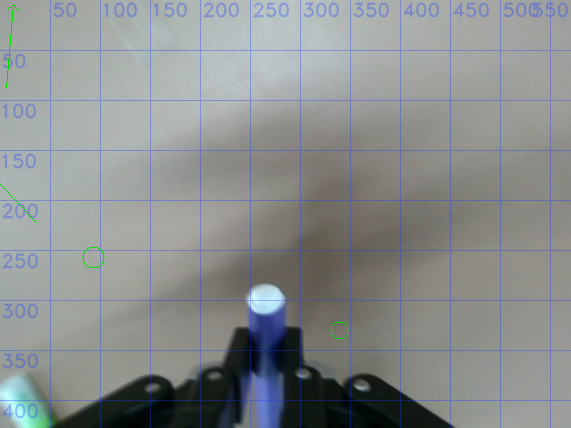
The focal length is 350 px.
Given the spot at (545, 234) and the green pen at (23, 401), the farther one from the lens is the green pen at (23, 401).
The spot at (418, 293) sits 21 cm from the camera.
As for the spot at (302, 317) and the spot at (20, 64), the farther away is the spot at (302, 317).
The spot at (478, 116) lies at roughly 18 cm from the camera.
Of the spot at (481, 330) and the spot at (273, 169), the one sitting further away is the spot at (481, 330).
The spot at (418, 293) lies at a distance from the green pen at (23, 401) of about 27 cm.
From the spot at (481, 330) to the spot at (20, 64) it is 30 cm.
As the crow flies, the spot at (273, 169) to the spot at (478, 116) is 11 cm.
